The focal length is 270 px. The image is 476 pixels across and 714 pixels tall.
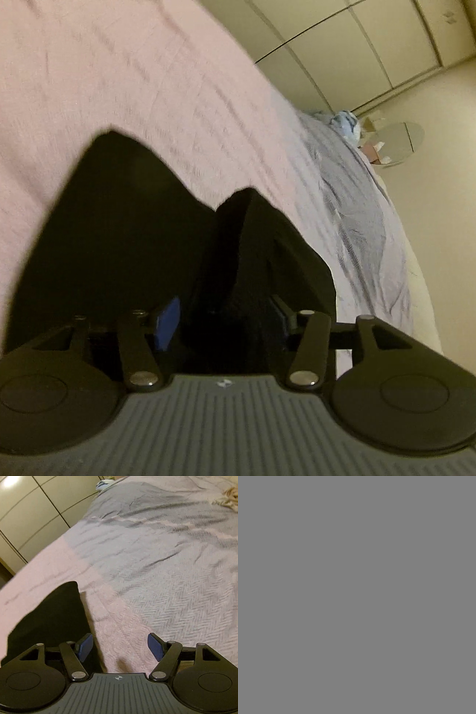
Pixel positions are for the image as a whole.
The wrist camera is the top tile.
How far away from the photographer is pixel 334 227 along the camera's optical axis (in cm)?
76.3

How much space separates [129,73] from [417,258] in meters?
1.47

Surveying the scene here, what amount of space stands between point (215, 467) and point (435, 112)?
243.2 cm

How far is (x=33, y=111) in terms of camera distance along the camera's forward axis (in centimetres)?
13.4

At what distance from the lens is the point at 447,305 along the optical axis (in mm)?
964

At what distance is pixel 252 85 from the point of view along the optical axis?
0.70m

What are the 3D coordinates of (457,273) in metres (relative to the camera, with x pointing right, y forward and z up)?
(1.082, 1.011, -0.175)

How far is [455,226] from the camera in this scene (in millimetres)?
1152

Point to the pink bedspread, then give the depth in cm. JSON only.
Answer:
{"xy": [28, 110], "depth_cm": 13.0}

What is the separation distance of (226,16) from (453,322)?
7.368 feet

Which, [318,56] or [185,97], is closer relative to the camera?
[185,97]

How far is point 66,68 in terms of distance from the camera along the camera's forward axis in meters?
0.17

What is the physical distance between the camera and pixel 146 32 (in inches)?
12.92

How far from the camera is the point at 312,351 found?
7.4 cm

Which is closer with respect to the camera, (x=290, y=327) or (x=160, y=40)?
(x=290, y=327)

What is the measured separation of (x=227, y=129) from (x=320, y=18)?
186.4 cm

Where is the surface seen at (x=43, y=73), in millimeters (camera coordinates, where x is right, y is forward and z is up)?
(-156, 148, 134)

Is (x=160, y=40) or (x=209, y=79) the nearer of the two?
(x=160, y=40)
